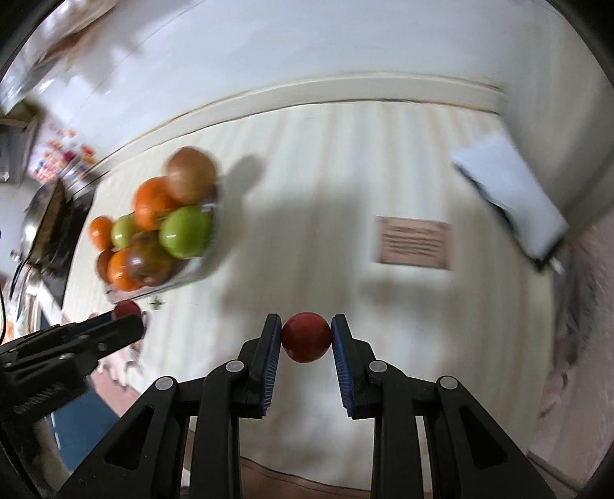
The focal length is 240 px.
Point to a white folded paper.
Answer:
(510, 200)

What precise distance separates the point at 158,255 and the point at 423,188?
29.8 cm

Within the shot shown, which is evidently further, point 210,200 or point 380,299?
point 210,200

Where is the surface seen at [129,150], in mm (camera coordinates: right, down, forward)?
(-457, -288, 440)

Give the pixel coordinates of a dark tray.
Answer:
(58, 238)

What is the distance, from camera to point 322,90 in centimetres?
28.4

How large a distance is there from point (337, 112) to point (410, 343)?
0.30 meters

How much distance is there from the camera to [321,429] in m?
0.17

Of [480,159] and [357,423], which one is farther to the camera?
[480,159]

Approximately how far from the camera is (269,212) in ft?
0.86

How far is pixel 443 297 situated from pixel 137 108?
0.60 meters

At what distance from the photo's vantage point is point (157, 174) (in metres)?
0.38

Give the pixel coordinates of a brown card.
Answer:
(415, 242)

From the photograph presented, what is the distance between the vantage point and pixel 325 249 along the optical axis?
0.23 meters

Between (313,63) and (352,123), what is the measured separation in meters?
0.11

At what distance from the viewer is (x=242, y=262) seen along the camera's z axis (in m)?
0.25

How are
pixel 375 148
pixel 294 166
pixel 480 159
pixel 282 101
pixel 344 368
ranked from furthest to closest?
pixel 282 101 → pixel 294 166 → pixel 375 148 → pixel 480 159 → pixel 344 368

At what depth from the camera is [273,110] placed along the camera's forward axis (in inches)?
13.01

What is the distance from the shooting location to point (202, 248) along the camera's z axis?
0.24m

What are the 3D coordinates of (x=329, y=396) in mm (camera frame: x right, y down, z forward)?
(21, 119, 182)
